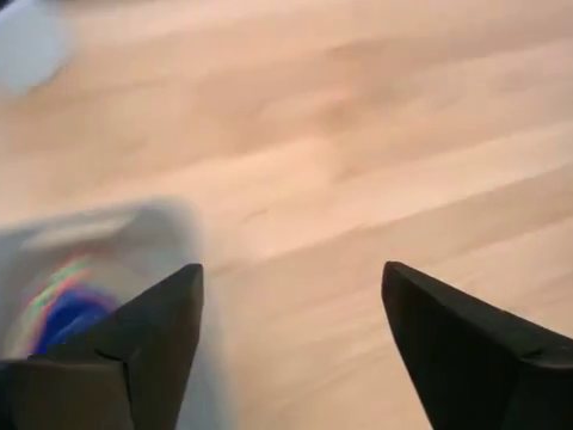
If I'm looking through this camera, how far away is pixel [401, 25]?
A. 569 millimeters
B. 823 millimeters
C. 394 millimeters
C
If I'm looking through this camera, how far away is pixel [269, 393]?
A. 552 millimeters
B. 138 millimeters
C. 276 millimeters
C
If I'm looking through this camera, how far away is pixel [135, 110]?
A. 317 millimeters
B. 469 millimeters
A
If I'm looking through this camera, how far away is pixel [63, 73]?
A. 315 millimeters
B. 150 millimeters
A
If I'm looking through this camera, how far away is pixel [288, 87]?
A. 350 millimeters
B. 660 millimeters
A
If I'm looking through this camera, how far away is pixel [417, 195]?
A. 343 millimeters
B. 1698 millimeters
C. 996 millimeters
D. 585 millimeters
A
